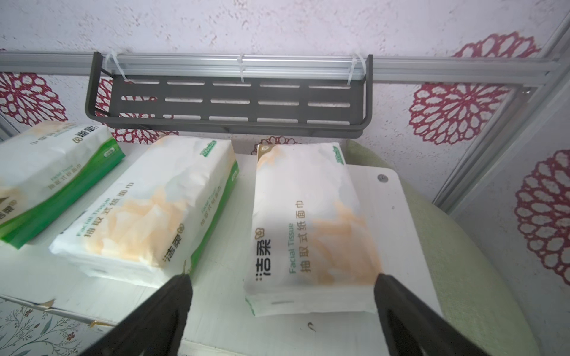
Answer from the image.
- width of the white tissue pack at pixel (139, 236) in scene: 3.8 inches
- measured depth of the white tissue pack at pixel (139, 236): 5.4 inches
